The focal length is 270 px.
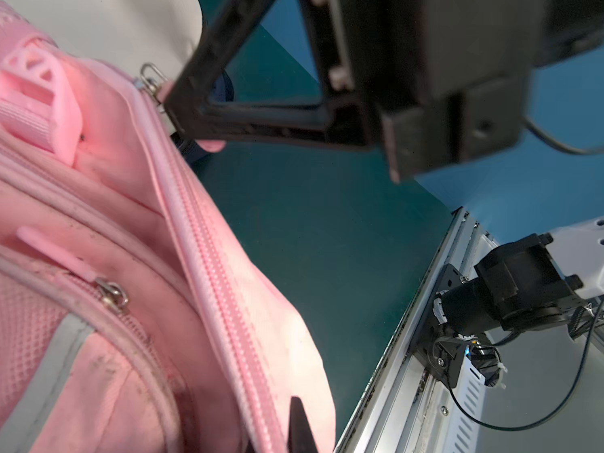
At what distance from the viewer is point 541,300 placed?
29.4 cm

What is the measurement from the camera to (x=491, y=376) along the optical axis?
1.239 feet

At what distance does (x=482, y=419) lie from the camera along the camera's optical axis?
345 millimetres

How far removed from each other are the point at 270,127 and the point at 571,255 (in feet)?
1.132

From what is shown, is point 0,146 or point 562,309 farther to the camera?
point 562,309

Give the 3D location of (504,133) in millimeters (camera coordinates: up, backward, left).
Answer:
(22, -73, -50)

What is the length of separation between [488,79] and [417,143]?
1.8cm

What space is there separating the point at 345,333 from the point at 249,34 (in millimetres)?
290

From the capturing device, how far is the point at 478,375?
1.240 ft

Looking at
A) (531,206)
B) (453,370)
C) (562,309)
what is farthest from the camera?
(531,206)

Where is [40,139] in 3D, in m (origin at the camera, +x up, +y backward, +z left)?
(0.033, -0.104, 0.107)

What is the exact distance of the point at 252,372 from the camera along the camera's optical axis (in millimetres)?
71

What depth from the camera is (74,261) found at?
10.5cm

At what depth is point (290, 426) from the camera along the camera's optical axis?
0.241 ft

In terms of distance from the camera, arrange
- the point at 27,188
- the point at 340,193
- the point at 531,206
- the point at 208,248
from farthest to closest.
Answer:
the point at 531,206, the point at 340,193, the point at 27,188, the point at 208,248

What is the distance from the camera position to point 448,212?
1.828 feet

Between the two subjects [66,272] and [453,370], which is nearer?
[66,272]

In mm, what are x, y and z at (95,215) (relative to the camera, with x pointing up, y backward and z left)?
(4, -111, 90)

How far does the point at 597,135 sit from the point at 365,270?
41.9 centimetres

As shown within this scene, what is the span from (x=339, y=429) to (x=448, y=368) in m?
0.170

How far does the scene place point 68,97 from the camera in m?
0.102

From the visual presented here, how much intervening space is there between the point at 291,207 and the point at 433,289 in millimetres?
240

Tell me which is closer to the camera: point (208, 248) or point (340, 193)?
point (208, 248)
